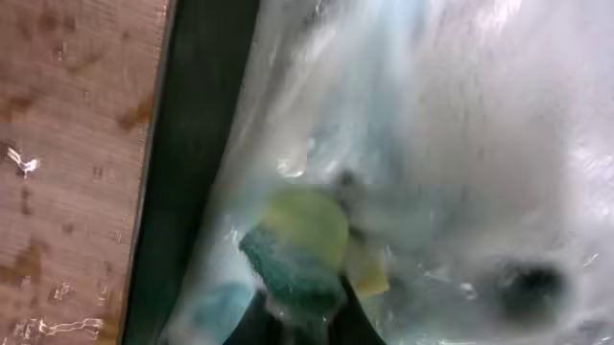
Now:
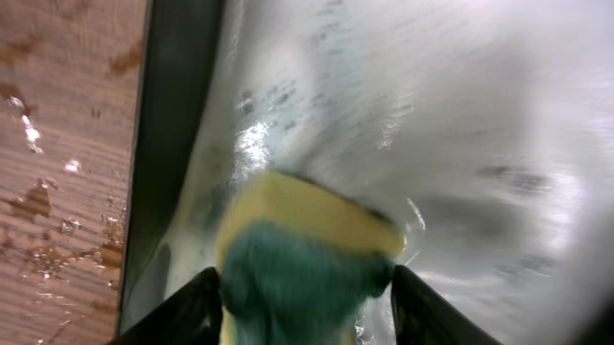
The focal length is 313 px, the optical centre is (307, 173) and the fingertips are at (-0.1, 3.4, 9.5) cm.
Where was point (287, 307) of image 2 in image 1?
out of view
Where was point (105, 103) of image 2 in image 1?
[108, 161]
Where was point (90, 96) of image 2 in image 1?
[93, 153]
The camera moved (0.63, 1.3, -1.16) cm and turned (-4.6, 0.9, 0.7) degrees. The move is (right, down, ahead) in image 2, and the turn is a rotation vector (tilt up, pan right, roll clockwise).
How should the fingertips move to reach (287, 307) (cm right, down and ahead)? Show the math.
Same point in image 1: out of view, so can't triangulate
Depth by eye ≈ 8.3 cm
Right of the camera = (x - centre x) * depth / focal length = (287 - 307) * 8.3 / 313 = -0.5 cm
Down from the camera = (y - centre y) * depth / focal length = (307 - 173) * 8.3 / 313 = 3.6 cm
Offset = (right, down, depth) - fingertips = (-0.5, 3.6, 8.3) - (-0.1, 3.4, 9.5) = (-0.4, 0.2, -1.2) cm
Between the fingers? yes
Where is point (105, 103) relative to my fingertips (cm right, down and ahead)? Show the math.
Same point in image 1: (108, 161)
Lens distortion: small
Corrected for the turn = (108, 161) rotated by (4.6, -0.9, -0.7) degrees = (99, 138)
Disparity in y = 138 - 103 = 35 px
Pixels from centre = 138 - 173 = -35 px
Depth = (focal length * move down - pixels from centre * move ahead) / disparity = (313 * 1.3 - (-35) * (-1.16)) / 35 = (406.9 - 40.6) / 35 = 366.3 / 35 = 10.5 cm
Right of the camera = (x - centre x) * depth / focal length = (105 - 307) * 10.5 / 313 = -6.8 cm
Down from the camera = (y - centre y) * depth / focal length = (103 - 173) * 10.5 / 313 = -2.3 cm
Offset = (right, down, depth) - fingertips = (-6.8, -2.3, 10.5) - (-0.1, 3.4, 9.5) = (-6.7, -5.7, 1.0) cm
Between the fingers? no
